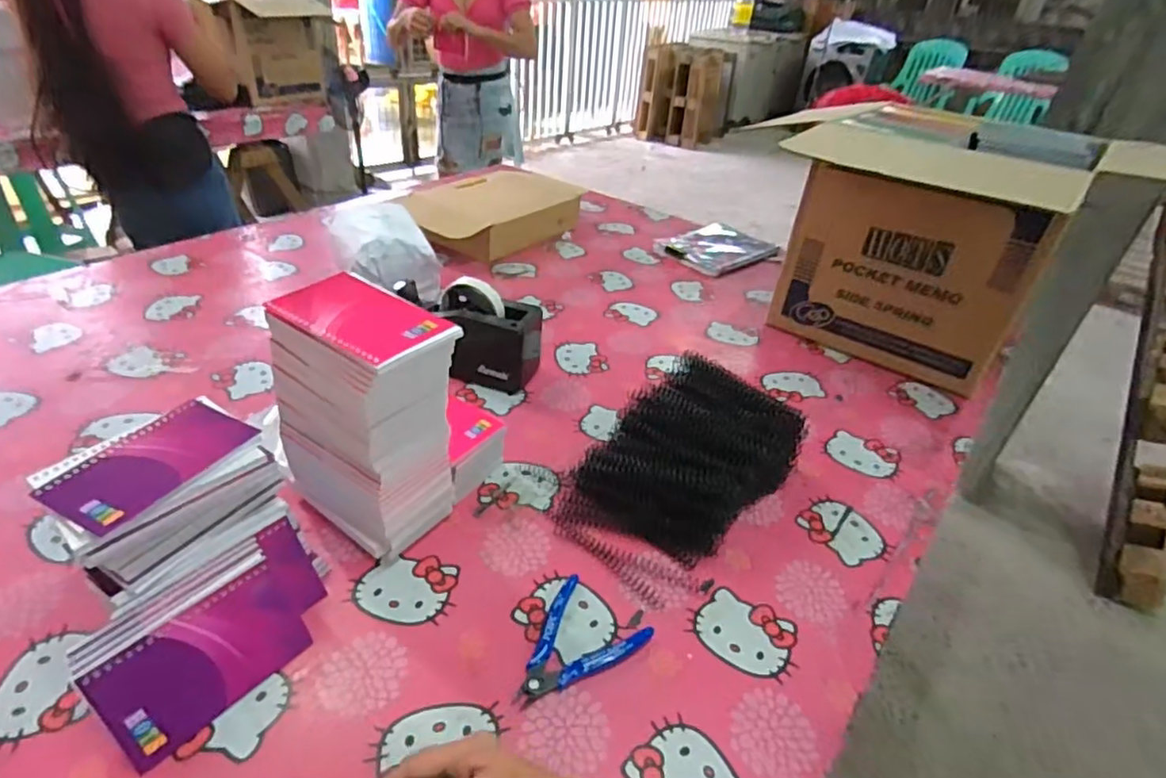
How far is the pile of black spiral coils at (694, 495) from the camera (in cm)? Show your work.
Edges: (756, 386), (615, 575)
Real span across the view ≈ 24.1 cm
Span in the image = √((756 - 615)² + (575 - 386)²) = 236 px
Focal length ≈ 620 px
Distance = focal length · real span / span in the image = 620 · 24.1 / 236 = 63.3 cm
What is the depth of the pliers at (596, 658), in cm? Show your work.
Edges: (521, 694), (652, 627)
Real span across the view ≈ 11.8 cm
Span in the image = √((652 - 521)² + (694 - 627)²) = 147 px
Distance = focal length · real span / span in the image = 620 · 11.8 / 147 = 49.8 cm
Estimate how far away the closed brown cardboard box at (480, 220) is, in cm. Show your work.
Edges: (419, 226), (583, 189)
Real span across the view ≈ 32.9 cm
Span in the image = √((583 - 419)² + (226 - 189)²) = 168 px
Distance = focal length · real span / span in the image = 620 · 32.9 / 168 = 121.4 cm
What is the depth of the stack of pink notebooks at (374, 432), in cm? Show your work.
Edges: (354, 273), (390, 559)
Real span across the view ≈ 25.3 cm
Span in the image = √((390 - 354)² + (559 - 273)²) = 288 px
Distance = focal length · real span / span in the image = 620 · 25.3 / 288 = 54.5 cm
